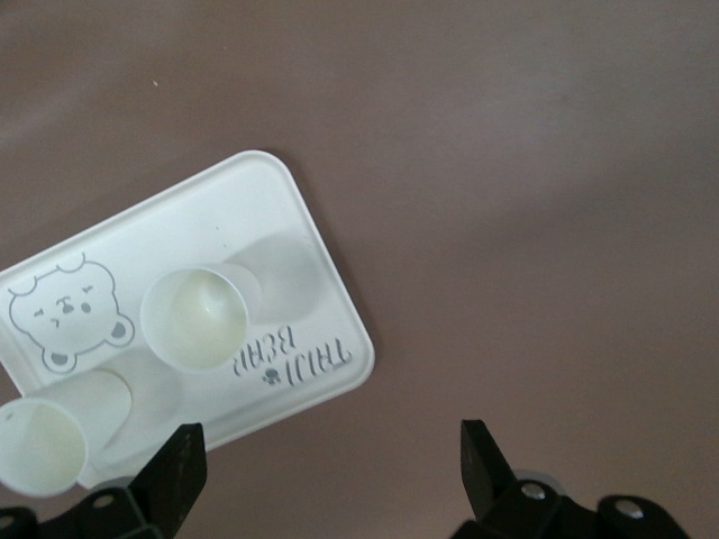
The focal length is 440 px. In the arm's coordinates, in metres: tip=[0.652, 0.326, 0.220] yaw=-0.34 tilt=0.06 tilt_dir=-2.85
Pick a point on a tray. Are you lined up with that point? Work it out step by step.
Tray: pixel (264, 208)
Where the gripper would land: (359, 301)
Error right in the picture ≈ -0.078 m
Error up in the picture ≈ 0.083 m
Picture right, in the arm's axes = (cos(yaw), sin(yaw)) = (cos(-0.34), sin(-0.34)) = (0.943, -0.333)
Picture up, in the arm's axes = (-sin(yaw), cos(yaw)) = (0.333, 0.943)
Move = error right × picture right + error up × picture up = -0.078 × (0.943, -0.333) + 0.083 × (0.333, 0.943) = (-0.046, 0.104) m
Goal = tip + move = (0.652, 0.326) + (-0.046, 0.104) = (0.606, 0.430) m
Distance to move = √((-0.046)² + 0.104²) = 0.114 m
Lined up (within 0.02 m)? 0.114 ≥ 0.02, so no
